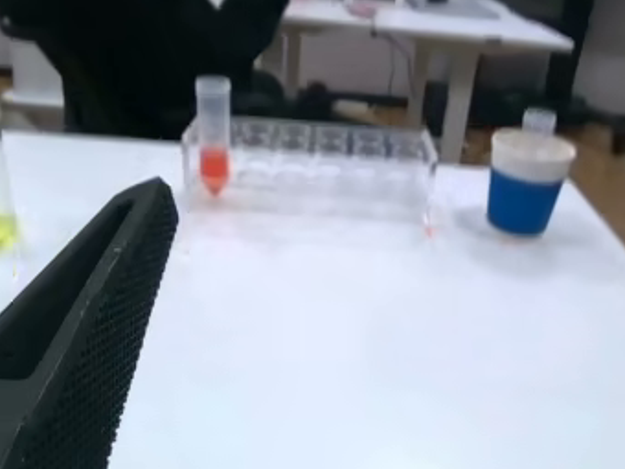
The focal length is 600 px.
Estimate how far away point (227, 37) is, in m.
1.04
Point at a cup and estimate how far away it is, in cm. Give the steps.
Pixel: (535, 155)
Opposite edges: (517, 235), (537, 134)
Size in pixels = sqrt((537 - 517)**2 + (235 - 134)**2) = 103 px
True size ~ 10.0 cm
Distance = focal length * true size / size in pixels = 600 * 10.0 / 103 = 58.3 cm
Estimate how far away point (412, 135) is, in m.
0.63
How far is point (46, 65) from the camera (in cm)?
213.9
